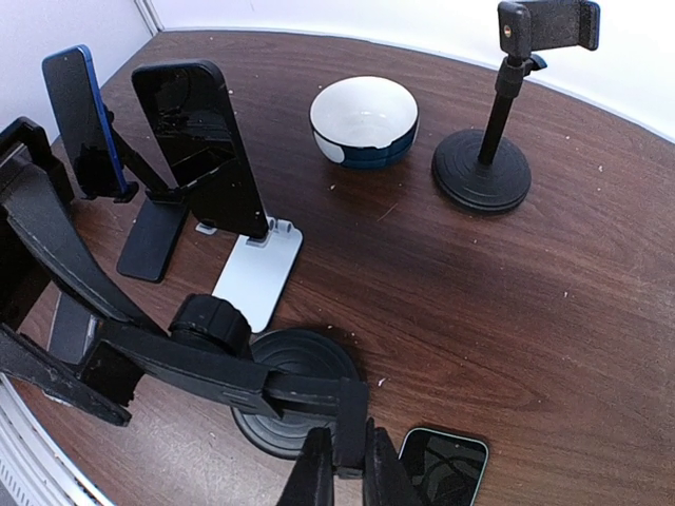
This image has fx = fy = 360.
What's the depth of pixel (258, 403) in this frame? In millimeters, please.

87

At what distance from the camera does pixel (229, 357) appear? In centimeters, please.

8.9

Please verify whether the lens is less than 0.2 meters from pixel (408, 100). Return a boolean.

False

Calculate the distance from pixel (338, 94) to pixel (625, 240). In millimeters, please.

366

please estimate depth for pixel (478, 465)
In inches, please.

9.5

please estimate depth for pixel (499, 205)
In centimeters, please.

33.5

